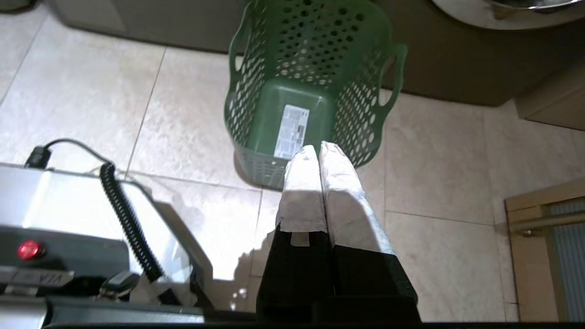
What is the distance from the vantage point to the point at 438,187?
2.733ft

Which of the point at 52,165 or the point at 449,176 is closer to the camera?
the point at 52,165

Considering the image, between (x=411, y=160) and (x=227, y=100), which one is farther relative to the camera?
(x=411, y=160)

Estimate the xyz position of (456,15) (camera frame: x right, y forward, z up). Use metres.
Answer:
(0.346, 0.628, 0.312)

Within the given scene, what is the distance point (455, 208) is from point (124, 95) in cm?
94.3

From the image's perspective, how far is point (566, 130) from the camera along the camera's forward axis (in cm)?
99.1

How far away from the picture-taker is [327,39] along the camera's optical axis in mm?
712

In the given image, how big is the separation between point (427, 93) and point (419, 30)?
27.0cm

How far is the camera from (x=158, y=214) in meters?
0.492

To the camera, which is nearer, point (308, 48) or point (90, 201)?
point (90, 201)

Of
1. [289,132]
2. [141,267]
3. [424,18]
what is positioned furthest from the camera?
[289,132]

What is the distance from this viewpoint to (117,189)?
463 mm

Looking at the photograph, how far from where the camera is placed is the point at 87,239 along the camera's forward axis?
44.4 centimetres

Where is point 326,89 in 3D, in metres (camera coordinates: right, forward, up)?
(0.092, 0.853, 0.210)

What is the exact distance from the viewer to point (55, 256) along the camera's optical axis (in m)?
0.431

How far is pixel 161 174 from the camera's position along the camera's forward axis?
728mm

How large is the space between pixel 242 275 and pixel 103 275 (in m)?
0.307

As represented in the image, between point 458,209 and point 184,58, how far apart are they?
34.42 inches

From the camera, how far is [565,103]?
0.867 meters

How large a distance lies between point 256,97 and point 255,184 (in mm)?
223

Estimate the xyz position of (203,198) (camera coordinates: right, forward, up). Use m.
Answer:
(-0.220, 0.723, -0.087)

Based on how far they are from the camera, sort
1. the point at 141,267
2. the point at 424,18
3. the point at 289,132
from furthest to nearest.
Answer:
1. the point at 289,132
2. the point at 424,18
3. the point at 141,267

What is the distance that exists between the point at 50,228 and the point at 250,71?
44.9cm
